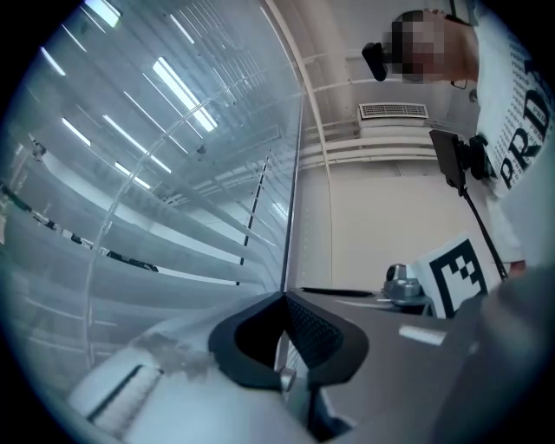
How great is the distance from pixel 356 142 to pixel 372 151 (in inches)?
10.19

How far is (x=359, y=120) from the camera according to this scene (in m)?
1.27

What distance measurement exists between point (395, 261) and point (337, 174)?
1421mm

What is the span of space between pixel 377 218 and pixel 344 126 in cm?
140.0

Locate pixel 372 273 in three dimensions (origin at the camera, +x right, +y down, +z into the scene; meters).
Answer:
(0.998, 0.546, 1.188)

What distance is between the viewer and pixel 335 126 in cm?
157.5

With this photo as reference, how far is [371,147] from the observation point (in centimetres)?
139.5

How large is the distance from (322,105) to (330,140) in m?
0.55

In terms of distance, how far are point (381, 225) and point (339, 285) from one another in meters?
0.88

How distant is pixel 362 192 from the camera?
5.265 feet

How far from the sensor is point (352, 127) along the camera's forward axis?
4.957 feet

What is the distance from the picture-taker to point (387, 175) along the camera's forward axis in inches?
61.98

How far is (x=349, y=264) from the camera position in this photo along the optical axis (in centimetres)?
131.2

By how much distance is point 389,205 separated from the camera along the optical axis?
1397 millimetres

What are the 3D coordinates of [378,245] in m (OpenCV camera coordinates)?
(1.124, 0.260, 1.274)

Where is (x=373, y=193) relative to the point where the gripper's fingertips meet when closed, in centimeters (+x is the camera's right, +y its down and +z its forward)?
(126.7, -45.4, 143.3)

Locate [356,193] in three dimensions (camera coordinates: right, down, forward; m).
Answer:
(1.060, -0.403, 1.627)

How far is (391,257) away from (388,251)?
0.243ft

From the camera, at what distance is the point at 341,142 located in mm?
1375
